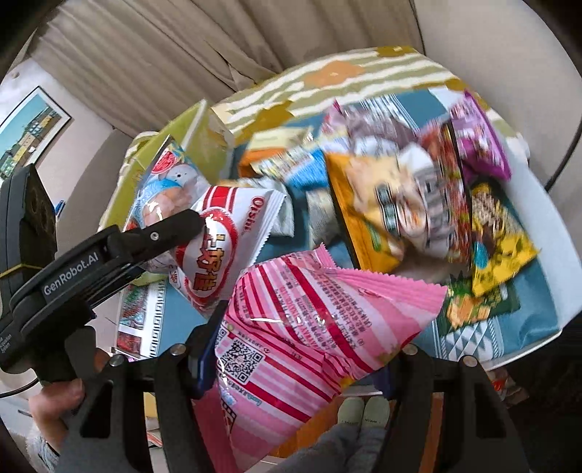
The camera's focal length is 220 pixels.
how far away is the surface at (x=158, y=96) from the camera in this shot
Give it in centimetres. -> 106.3
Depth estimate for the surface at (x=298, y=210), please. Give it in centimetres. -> 27.2
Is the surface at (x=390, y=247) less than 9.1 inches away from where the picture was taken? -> Yes.
